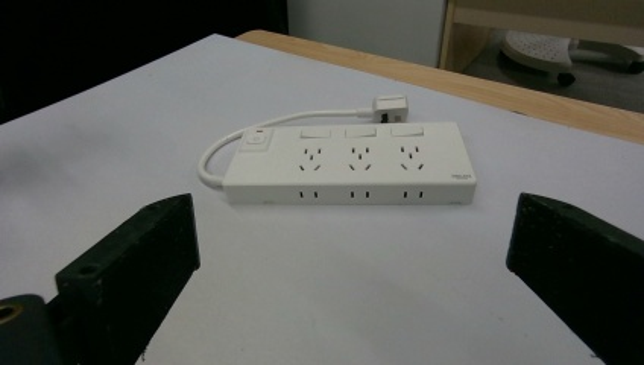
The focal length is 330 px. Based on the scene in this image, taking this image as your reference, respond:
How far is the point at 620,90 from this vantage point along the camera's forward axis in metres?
1.44

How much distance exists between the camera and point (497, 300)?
0.703ft

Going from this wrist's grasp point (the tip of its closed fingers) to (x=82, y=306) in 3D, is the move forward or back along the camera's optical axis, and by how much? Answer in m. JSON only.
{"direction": "back", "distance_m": 0.055}

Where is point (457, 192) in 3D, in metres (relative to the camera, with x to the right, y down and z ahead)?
(0.111, 0.008, 0.267)

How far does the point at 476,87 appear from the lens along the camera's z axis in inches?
17.67

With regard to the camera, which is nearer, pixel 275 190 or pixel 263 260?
pixel 263 260

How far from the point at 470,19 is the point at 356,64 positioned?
3.558 ft

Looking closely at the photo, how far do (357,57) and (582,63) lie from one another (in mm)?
1699

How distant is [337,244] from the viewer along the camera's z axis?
0.26m

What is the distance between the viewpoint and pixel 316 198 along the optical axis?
28.8 centimetres

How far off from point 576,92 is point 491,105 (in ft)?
4.72

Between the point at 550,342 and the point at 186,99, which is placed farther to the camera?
the point at 186,99

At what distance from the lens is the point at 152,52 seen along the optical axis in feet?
3.25

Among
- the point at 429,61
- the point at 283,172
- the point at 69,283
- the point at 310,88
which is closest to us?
the point at 69,283

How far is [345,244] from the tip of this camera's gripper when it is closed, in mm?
153

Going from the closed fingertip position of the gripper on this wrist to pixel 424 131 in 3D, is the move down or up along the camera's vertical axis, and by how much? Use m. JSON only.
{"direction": "up", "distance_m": 0.054}

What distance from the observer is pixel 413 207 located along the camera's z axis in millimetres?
279

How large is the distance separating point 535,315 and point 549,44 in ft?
6.10

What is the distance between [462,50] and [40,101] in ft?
5.37

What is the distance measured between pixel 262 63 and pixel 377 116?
266mm

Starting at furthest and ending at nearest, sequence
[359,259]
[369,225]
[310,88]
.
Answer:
[310,88], [369,225], [359,259]

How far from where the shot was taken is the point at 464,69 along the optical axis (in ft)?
5.55

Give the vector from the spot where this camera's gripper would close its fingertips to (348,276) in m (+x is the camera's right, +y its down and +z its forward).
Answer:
(0.011, 0.061, 0.126)

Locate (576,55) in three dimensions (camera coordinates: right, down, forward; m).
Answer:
(1.303, -0.647, 1.673)

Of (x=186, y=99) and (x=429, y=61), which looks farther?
(x=429, y=61)

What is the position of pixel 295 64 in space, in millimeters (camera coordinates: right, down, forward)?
(-40, -181, 509)

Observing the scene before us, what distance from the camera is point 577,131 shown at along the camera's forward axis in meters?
0.33
